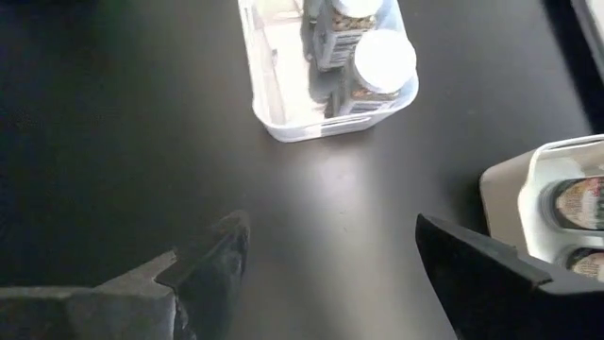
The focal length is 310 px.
**Question:** I need the width of the white round lid located at (384, 51).
**Answer:** About 4.6 cm

**Question:** Is the white round lid located at (384, 51) nearer the camera than the white tray located at (293, 89), or is it the reverse?
**Answer:** The white round lid

